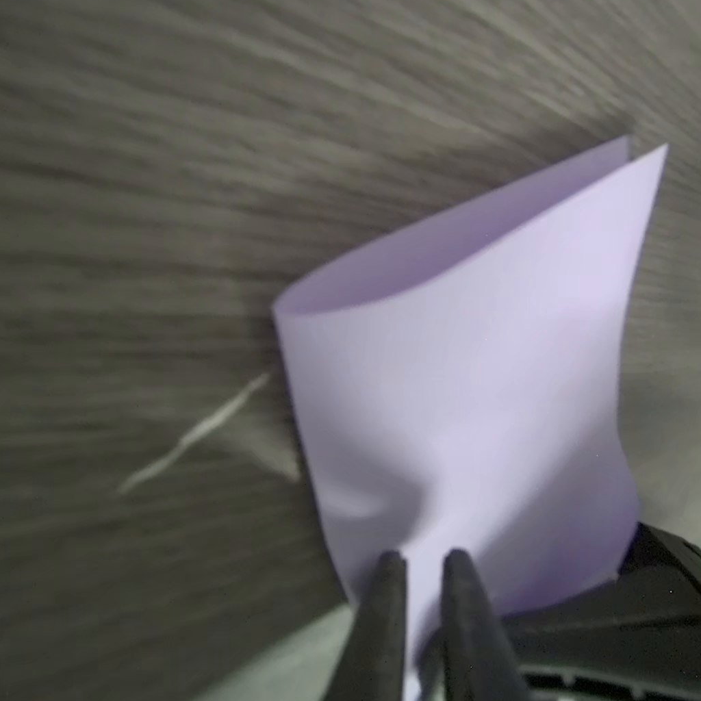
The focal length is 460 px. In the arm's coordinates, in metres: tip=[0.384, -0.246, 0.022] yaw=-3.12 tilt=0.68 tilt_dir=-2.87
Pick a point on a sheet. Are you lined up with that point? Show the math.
Sheet: at (458, 365)
Where the gripper would land if lowered vertically: (390, 556)
Offset right in the picture ≈ 0.014 m
Offset up in the picture ≈ 0.041 m
Picture right, in the arm's axes = (cos(yaw), sin(yaw)) = (cos(-3.12), sin(-3.12)) = (-1.000, -0.022)
Picture up, in the arm's axes = (-sin(yaw), cos(yaw)) = (0.022, -1.000)
Move = offset right × picture right + offset up × picture up = 0.014 × (-1.000, -0.022) + 0.041 × (0.022, -1.000) = (-0.013, -0.041) m
New position = tip + move = (0.384, -0.246) + (-0.013, -0.041) = (0.371, -0.287) m
Length of the move = √((-0.013)² + (-0.041)²) = 0.043 m
Lined up (within 0.02 m)? 0.043 ≥ 0.02, so no
